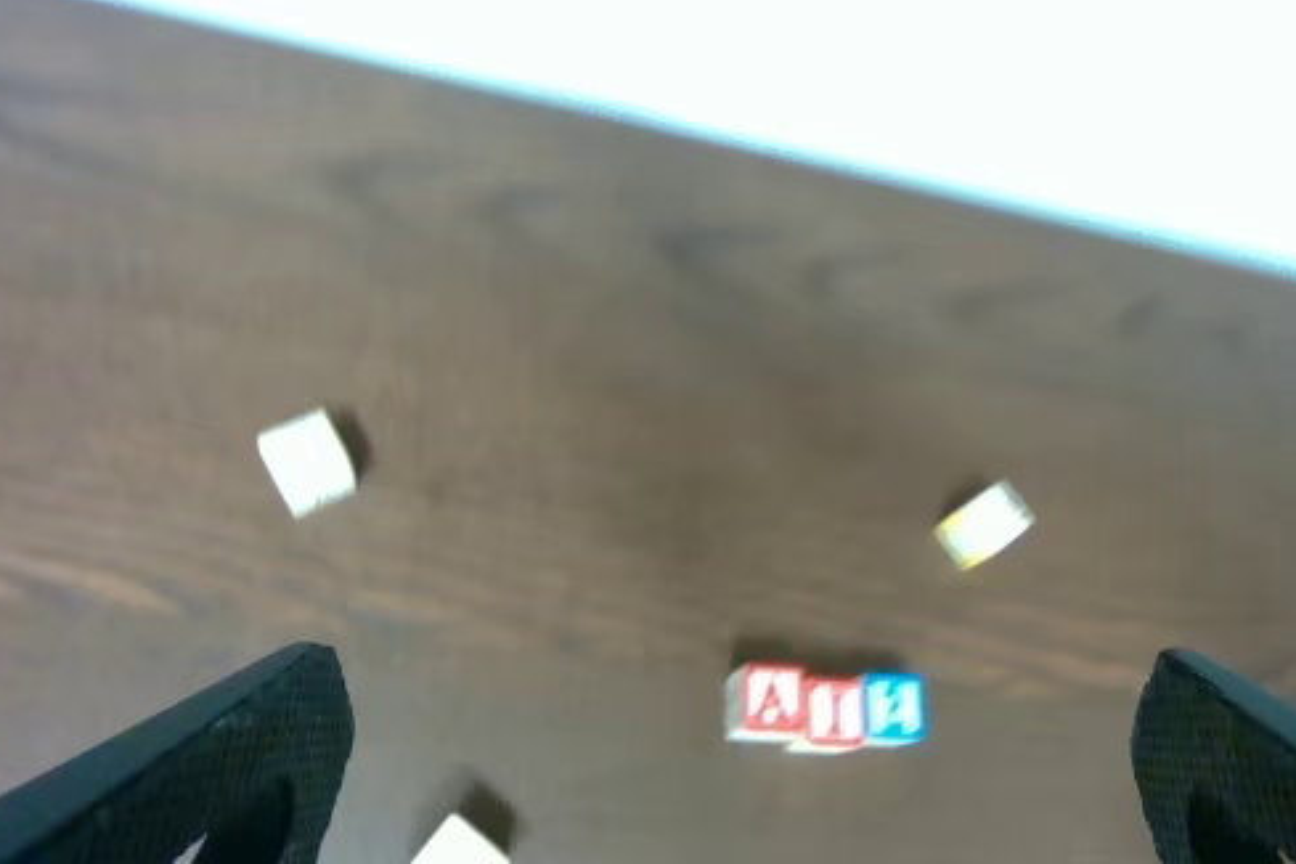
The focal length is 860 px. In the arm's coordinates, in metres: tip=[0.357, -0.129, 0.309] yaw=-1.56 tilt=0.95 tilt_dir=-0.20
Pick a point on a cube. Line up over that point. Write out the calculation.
Cube: pixel (897, 701)
Where the gripper would land: (526, 782)
Offset right in the image: about 0.163 m
Offset up in the image: about 0.037 m
Image right, in the arm's axes = (cos(yaw), sin(yaw)) = (cos(-1.56), sin(-1.56)) = (0.011, -1.000)
Image up, in the arm's axes = (-sin(yaw), cos(yaw)) = (1.000, 0.011)
Move = offset right * image right + offset up * image up = 0.163 * (0.011, -1.000) + 0.037 * (1.000, 0.011) = (0.039, -0.163) m
Target = tip + move = (0.357, -0.129) + (0.039, -0.163) = (0.396, -0.292) m
Length of the move = sqrt(0.039^2 + (-0.163)^2) = 0.168 m
Lined up already (within 0.02 m)? 0.168 >= 0.02, so no
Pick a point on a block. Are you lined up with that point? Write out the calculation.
Block: pixel (767, 687)
Where the gripper would land: (526, 782)
Offset right in the image: about 0.100 m
Offset up in the image: about 0.041 m
Image right, in the arm's axes = (cos(yaw), sin(yaw)) = (cos(-1.56), sin(-1.56)) = (0.011, -1.000)
Image up, in the arm's axes = (-sin(yaw), cos(yaw)) = (1.000, 0.011)
Move = offset right * image right + offset up * image up = 0.100 * (0.011, -1.000) + 0.041 * (1.000, 0.011) = (0.042, -0.100) m
Target = tip + move = (0.357, -0.129) + (0.042, -0.100) = (0.399, -0.229) m
Length of the move = sqrt(0.042^2 + (-0.100)^2) = 0.108 m
Lined up (within 0.02 m)? 0.108 >= 0.02, so no
